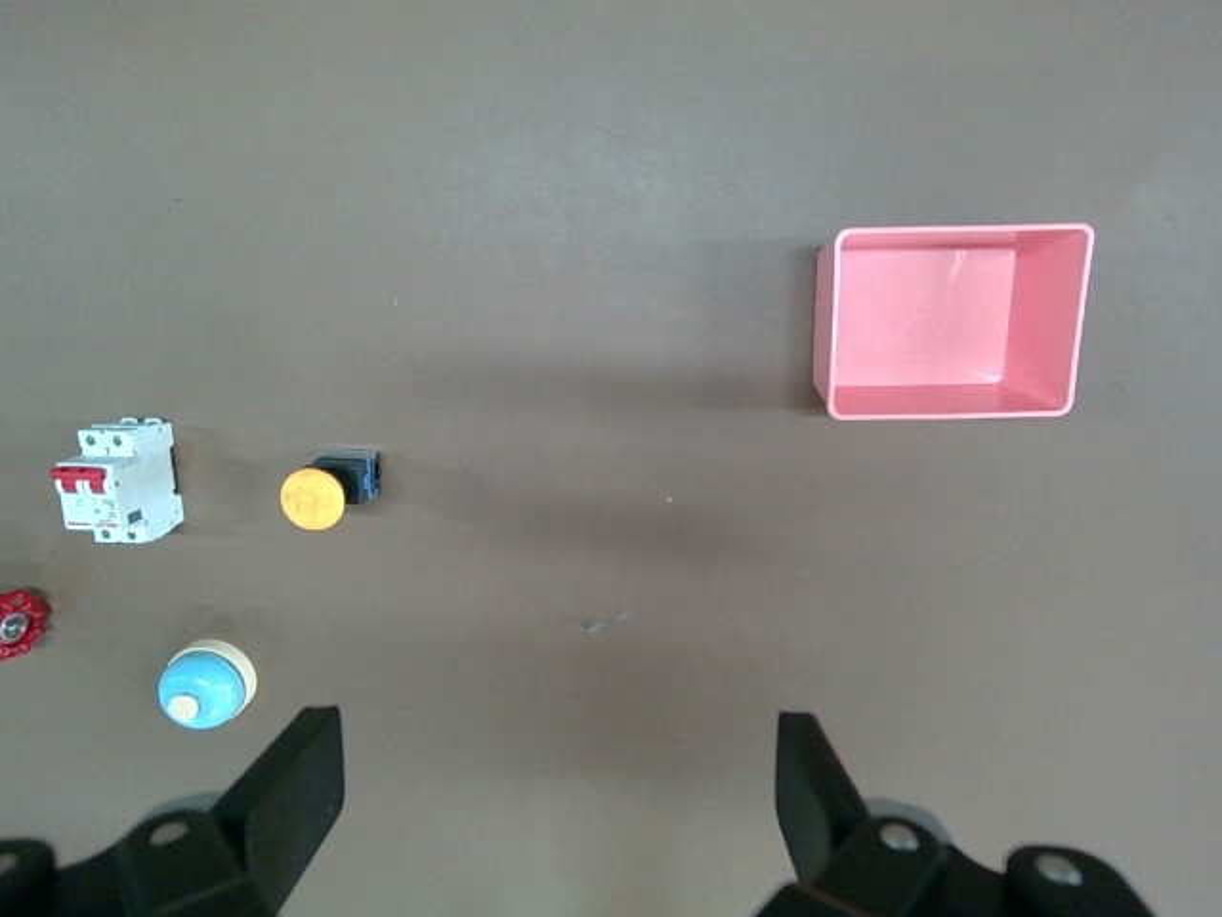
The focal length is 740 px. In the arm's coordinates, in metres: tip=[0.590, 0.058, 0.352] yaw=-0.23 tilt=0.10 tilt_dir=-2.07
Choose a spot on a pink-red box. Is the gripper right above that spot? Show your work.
Pink-red box: pixel (951, 323)
Spot straight below the gripper: (608, 437)
Gap right in the image ≈ 0.228 m
Gap up in the image ≈ 0.076 m
Image right, in the arm's axes = (cos(yaw), sin(yaw)) = (cos(-0.23), sin(-0.23)) = (0.974, -0.228)
Image up, in the arm's axes = (-sin(yaw), cos(yaw)) = (0.228, 0.974)
Move = gap right × image right + gap up × image up = 0.228 × (0.974, -0.228) + 0.076 × (0.228, 0.974) = (0.239, 0.022) m
Goal = tip + move = (0.590, 0.058) + (0.239, 0.022) = (0.829, 0.080) m
Distance to move = √(0.239² + 0.022²) = 0.240 m
Lined up (within 0.02 m)? 0.240 ≥ 0.02, so no
